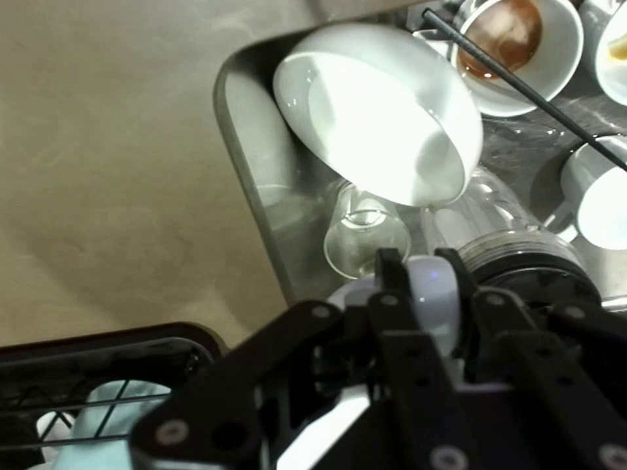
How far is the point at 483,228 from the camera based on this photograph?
317mm

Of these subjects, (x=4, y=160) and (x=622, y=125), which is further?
(x=622, y=125)

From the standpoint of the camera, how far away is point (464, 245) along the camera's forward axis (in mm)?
307

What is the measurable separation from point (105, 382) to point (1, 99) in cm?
19.9

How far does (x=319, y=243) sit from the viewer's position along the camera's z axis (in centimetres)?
46.6

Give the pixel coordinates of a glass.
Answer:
(363, 244)

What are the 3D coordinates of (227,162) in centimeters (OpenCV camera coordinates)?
(-4.7, -3.9, 26.3)

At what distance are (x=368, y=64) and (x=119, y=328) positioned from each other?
0.24 metres

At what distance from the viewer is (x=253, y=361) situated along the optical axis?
0.10 metres

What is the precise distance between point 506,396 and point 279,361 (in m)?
0.05

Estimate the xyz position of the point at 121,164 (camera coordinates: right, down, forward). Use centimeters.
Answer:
(-10.6, -3.9, 27.1)

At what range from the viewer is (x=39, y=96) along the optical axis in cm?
25.4

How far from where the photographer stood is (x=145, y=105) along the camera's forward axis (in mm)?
250

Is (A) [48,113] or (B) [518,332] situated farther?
(A) [48,113]

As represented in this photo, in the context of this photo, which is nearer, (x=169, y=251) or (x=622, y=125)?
(x=169, y=251)

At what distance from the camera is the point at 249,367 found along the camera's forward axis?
0.10 m

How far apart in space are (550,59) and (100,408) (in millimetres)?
405

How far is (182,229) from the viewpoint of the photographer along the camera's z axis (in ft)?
0.95
